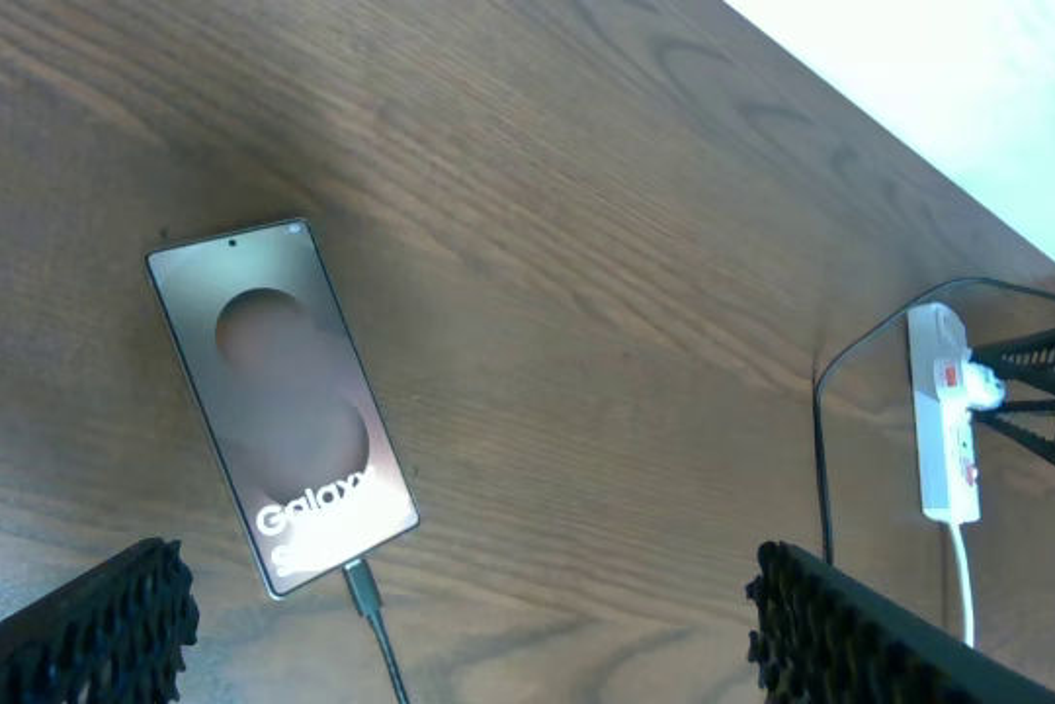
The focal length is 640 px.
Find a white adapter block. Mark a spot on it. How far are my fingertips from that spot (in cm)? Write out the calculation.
Where the fingertips would meet: pixel (482, 578), depth: about 9.5 cm
White adapter block: pixel (958, 388), depth: about 56.8 cm
Ahead = object depth - fingertip depth = 56.8 - 9.5 = 47.3 cm
Right of the fingertips: about 42.5 cm
Down from the fingertips: about -0.2 cm
Total distance = sqrt(ahead^2 + right^2 + down^2) = sqrt(47.3^2 + 42.5^2 + (-0.2)^2) = 63.6 cm
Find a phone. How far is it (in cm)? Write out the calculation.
Position in the image: (245, 294)
Edges: (223, 236), (346, 561)
Apparent span = sqrt((346 - 223)^2 + (561 - 236)^2) = 347 px
Actual span: about 15.9 cm
Distance = focal length * actual span / apparent span = 640 * 15.9 / 347 = 29.3 cm
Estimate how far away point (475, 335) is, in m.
0.361
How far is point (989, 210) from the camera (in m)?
0.811
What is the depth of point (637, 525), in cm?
39.5
